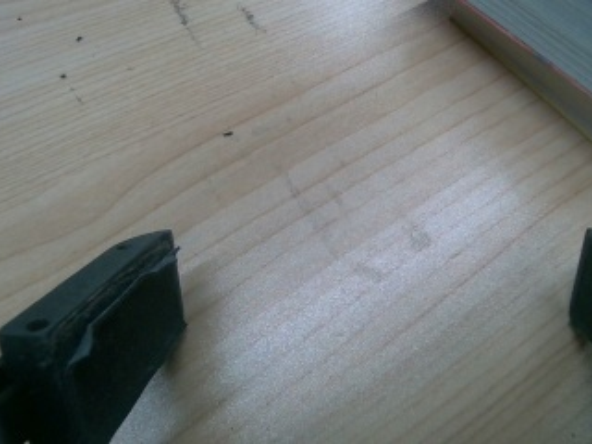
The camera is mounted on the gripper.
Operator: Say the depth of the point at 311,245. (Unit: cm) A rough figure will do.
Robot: 11 cm
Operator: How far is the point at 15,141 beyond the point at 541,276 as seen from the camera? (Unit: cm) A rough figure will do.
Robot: 3 cm
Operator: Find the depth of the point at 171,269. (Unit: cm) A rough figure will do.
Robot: 8 cm
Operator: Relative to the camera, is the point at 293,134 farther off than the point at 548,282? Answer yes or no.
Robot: yes
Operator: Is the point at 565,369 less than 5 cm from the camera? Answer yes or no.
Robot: no
